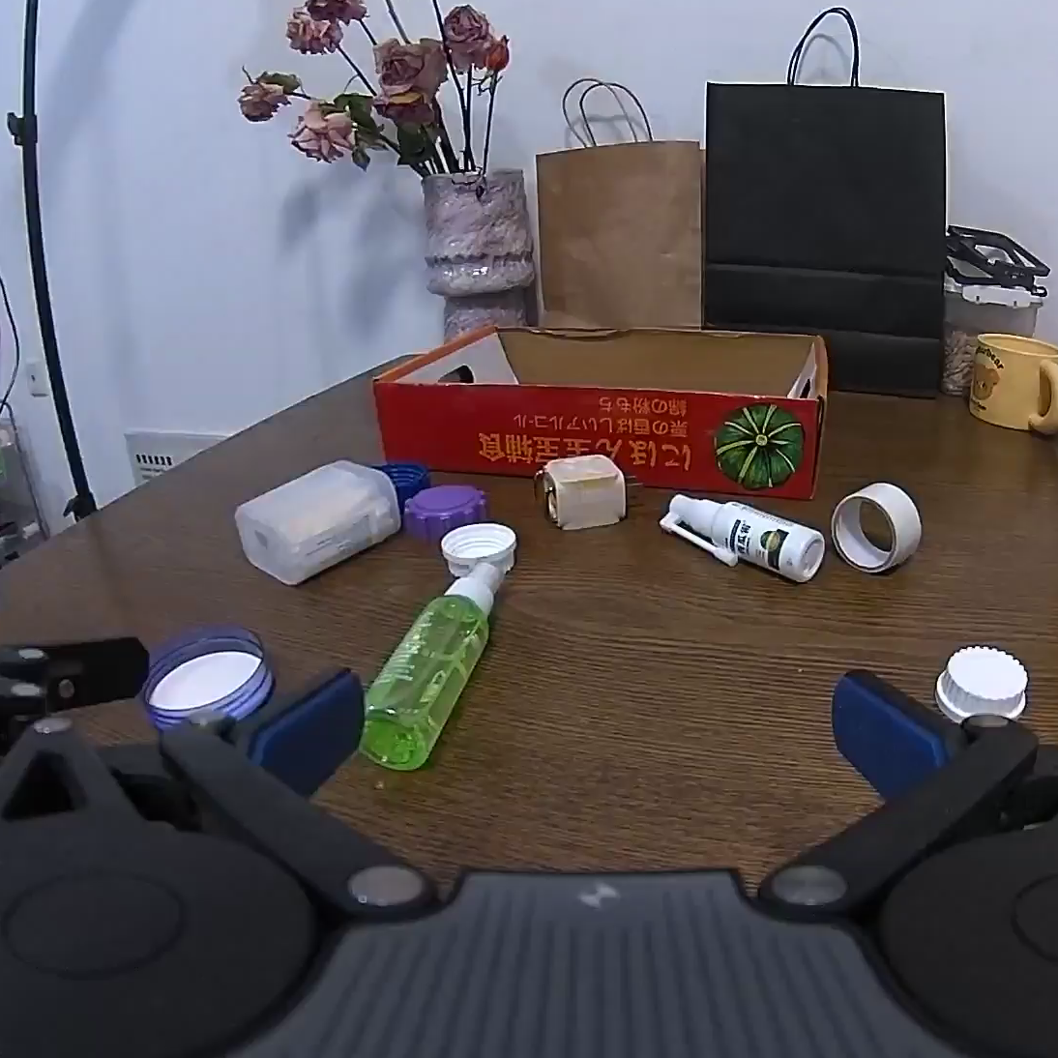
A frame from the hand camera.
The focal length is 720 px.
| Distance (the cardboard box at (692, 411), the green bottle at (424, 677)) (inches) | 11 |
